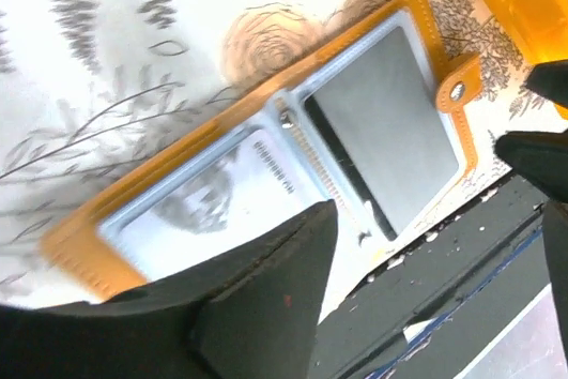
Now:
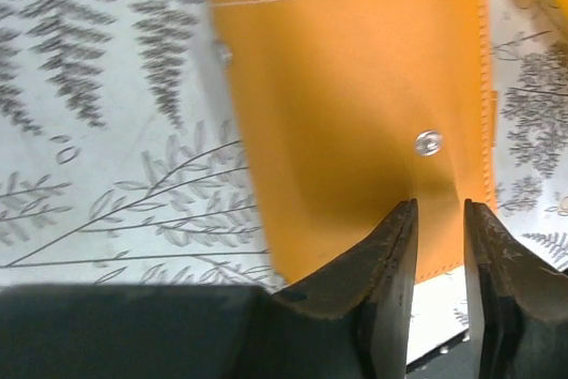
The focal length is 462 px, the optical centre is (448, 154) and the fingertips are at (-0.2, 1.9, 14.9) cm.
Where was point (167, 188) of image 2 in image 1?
[88, 136]
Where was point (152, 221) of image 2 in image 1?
[75, 169]
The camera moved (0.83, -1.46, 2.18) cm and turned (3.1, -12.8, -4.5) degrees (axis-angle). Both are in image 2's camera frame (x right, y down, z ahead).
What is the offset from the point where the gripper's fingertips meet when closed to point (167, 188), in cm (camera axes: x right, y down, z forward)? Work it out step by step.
Same point in image 1: (88, 136)
Lens distortion: small
Without the rotation = (88, 136) rotated by (-3.1, 12.8, 4.5) degrees = (233, 141)
Disparity in x = 233 - 167 = 66 px
Pixels from centre = 233 - 448 = -215 px
Depth = (focal length * move right - pixels from centre * move ahead) / disparity = (462 * 0.83 - (-215) * 2.18) / 66 = (383.46 - (-468.7)) / 66 = 852.16 / 66 = 12.9 cm
Right of the camera = (x - centre x) * depth / focal length = (167 - 448) * 12.9 / 462 = -7.8 cm
Down from the camera = (y - centre y) * depth / focal length = (188 - 154) * 12.9 / 462 = 0.9 cm
Offset = (right, down, depth) - fingertips = (-7.8, 0.9, 12.9) - (-0.2, 1.9, 14.9) = (-7.6, -1.0, -2.0) cm
Would the fingertips close on that exact spot? no
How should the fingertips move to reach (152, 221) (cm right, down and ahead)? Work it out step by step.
Same point in image 1: (75, 169)
Lens distortion: small
Without the rotation = (75, 169) rotated by (-3.1, 12.8, 4.5) degrees = (220, 169)
Disparity in x = 220 - 152 = 68 px
Pixels from centre = 220 - 448 = -228 px
Depth = (focal length * move right - pixels from centre * move ahead) / disparity = (462 * 0.83 - (-228) * 2.18) / 68 = (383.46 - (-497.04)) / 68 = 880.5 / 68 = 12.9 cm
Right of the camera = (x - centre x) * depth / focal length = (152 - 448) * 12.9 / 462 = -8.3 cm
Down from the camera = (y - centre y) * depth / focal length = (221 - 154) * 12.9 / 462 = 1.9 cm
Offset = (right, down, depth) - fingertips = (-8.3, 1.9, 12.9) - (-0.2, 1.9, 14.9) = (-8.1, 0.0, -2.0) cm
Would the fingertips close on that exact spot? no
